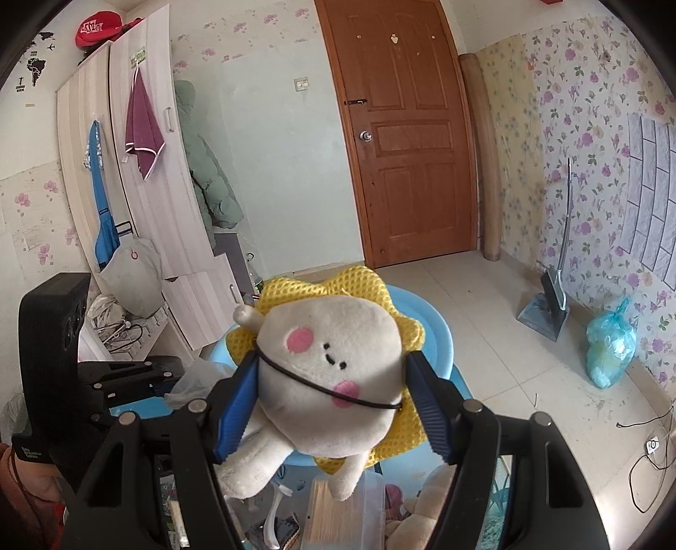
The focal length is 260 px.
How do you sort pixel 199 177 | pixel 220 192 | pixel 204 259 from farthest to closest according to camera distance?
pixel 220 192 → pixel 199 177 → pixel 204 259

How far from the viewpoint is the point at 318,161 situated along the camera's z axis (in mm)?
1408

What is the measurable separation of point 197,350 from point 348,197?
1233 mm

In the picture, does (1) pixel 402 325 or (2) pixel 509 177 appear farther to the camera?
(2) pixel 509 177

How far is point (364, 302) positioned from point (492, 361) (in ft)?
3.422

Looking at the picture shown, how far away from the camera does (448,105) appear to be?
1.254 m

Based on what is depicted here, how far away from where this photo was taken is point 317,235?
5.340 feet

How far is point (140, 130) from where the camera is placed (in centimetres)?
58.0

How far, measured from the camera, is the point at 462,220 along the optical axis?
5.375 ft

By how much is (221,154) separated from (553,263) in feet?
6.587

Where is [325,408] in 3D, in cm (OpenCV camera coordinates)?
(-0.3, 4.8, 9.4)

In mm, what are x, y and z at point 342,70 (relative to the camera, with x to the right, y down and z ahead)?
(44, -1265, 1133)

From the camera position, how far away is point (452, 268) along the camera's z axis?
1587 mm

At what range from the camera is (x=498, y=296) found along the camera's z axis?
4.028ft

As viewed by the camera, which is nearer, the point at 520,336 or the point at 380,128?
the point at 520,336

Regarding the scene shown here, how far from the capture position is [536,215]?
110.4 cm

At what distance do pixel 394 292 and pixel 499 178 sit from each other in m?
1.591

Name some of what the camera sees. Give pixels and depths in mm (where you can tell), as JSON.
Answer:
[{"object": "basin", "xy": [440, 339], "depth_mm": 229}, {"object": "yellow mesh collar", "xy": [410, 333]}]
